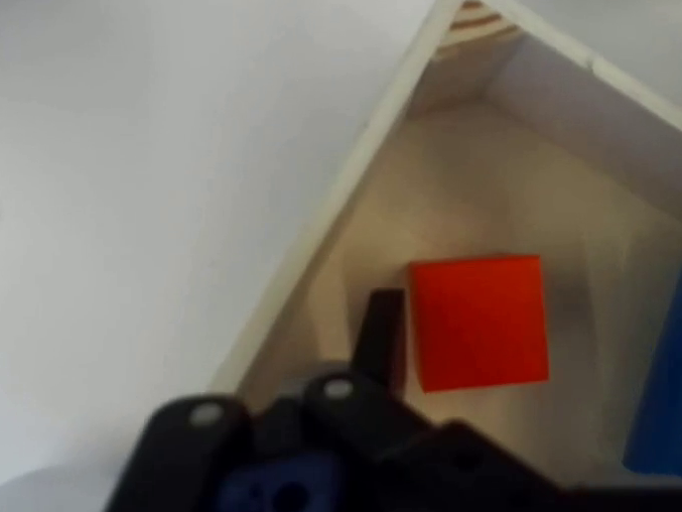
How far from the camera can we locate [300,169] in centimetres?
19.9

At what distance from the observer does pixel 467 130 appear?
19.5 centimetres

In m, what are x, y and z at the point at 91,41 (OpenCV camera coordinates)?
(-0.063, -0.055, 0.200)

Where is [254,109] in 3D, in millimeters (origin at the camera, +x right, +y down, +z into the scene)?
(-22, -39, 200)

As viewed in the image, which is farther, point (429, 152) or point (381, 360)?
point (429, 152)

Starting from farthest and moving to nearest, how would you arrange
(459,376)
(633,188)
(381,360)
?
(633,188)
(459,376)
(381,360)

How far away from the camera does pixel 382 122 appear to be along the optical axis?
5.43 inches

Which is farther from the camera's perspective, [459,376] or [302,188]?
[302,188]

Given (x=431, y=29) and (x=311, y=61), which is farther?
(x=311, y=61)

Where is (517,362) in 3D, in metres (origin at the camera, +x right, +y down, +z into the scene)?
(0.041, 0.025, 0.170)

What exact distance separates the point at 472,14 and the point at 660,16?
0.299 ft

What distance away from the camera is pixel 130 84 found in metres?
0.20

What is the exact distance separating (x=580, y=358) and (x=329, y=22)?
0.372ft

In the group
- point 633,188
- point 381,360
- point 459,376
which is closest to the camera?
point 381,360

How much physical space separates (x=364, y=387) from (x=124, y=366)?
0.10m

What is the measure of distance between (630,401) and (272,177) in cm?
11.4

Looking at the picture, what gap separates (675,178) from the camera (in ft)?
0.54

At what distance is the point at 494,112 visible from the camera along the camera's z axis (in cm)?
19.5

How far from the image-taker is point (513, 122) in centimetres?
19.5

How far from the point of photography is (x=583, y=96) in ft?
0.50

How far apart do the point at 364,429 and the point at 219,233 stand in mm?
104

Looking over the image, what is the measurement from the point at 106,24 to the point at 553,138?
4.70 inches

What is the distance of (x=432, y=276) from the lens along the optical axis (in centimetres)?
17.1
